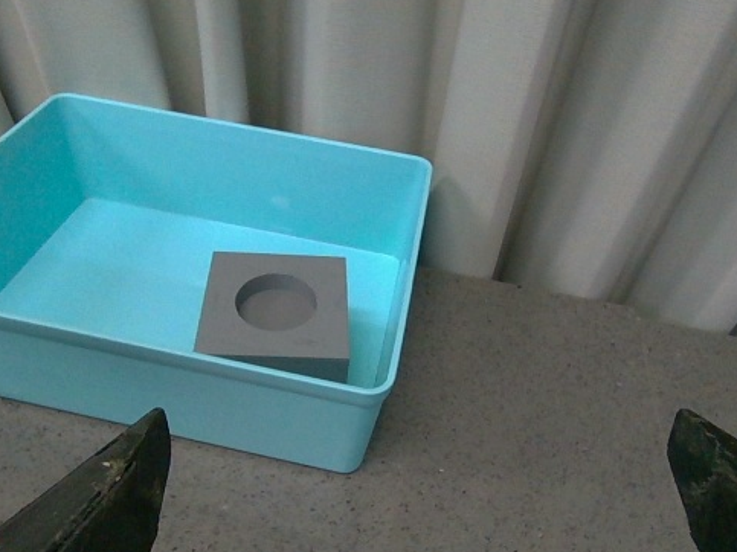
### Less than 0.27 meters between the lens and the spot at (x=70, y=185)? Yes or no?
no

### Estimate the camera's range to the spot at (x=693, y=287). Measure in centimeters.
53.0 centimeters

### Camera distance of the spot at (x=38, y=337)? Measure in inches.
12.9 inches

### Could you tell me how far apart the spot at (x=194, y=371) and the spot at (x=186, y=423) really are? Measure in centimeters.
6.3 centimeters

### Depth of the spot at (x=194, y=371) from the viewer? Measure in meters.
0.322 meters

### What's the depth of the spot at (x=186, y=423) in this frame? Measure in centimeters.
36.7 centimeters

